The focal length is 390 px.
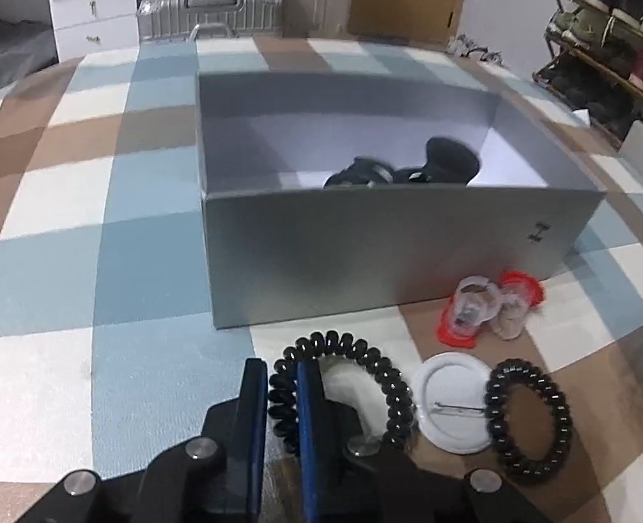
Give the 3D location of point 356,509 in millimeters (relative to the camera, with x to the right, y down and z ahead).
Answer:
(8, 47, 64)

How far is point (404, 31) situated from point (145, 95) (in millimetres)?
2150

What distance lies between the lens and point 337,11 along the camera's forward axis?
1.32 m

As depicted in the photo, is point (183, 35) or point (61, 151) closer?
point (61, 151)

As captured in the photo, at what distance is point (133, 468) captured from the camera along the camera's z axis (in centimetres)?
10.5

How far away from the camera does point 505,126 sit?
0.21m

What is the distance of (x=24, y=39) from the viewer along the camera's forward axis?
107.5 cm

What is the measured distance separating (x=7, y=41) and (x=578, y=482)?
1953mm

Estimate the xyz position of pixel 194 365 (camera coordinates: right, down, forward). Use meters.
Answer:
(-0.046, 0.038, 0.135)

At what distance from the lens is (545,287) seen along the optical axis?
193mm

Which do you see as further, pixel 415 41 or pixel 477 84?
pixel 415 41

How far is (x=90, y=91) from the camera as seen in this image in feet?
0.90

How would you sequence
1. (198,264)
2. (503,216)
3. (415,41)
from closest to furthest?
(503,216), (198,264), (415,41)

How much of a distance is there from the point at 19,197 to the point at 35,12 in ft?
6.12

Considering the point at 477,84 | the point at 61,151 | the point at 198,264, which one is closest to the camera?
the point at 198,264

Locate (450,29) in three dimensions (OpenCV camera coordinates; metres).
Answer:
(0.816, -1.400, 2.000)

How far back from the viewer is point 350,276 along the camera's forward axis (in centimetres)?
14.3

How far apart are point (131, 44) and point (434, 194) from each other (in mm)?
1531

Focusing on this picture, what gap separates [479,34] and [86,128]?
90.57 inches

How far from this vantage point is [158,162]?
21.3 centimetres

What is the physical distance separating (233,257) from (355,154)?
124 millimetres

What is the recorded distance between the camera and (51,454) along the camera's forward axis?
9.9 cm

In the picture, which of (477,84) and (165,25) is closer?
(477,84)
